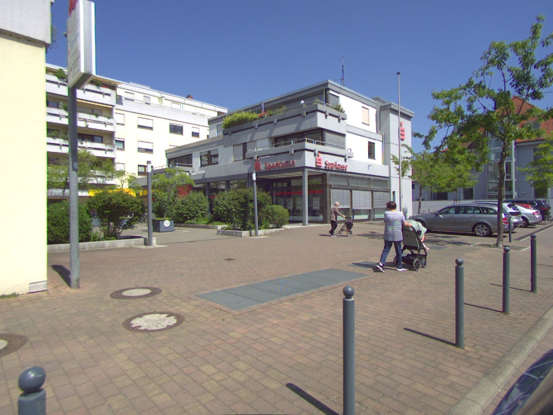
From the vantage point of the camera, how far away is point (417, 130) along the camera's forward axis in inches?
543

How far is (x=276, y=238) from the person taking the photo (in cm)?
1481

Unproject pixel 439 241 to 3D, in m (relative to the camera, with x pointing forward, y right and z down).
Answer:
(13.66, 6.28, 1.27)

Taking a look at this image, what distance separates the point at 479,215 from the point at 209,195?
60.9 ft

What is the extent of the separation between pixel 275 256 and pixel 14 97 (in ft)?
22.0

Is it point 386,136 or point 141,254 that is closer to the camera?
point 141,254

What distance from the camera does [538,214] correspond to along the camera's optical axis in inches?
846

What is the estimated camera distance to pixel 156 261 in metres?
8.30

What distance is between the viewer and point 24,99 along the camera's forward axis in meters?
5.20

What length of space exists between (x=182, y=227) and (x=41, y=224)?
20.1 meters

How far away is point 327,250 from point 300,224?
10.1 metres

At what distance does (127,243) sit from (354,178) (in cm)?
1713

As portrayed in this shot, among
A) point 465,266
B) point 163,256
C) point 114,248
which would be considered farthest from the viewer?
point 114,248

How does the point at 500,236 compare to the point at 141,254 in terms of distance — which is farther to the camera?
the point at 500,236

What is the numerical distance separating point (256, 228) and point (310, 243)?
4370 mm

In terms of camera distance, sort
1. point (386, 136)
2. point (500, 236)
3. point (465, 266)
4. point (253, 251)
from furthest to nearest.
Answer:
point (386, 136) > point (500, 236) > point (253, 251) > point (465, 266)

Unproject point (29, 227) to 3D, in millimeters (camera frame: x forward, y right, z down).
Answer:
(5249, -3917, 311)

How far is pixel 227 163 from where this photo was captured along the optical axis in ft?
84.4

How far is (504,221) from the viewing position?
1262 cm

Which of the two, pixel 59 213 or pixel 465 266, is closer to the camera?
pixel 465 266

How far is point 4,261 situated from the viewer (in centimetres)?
499

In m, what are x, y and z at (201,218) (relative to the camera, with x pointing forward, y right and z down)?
(26.08, -5.76, 0.81)

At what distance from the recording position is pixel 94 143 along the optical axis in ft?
110
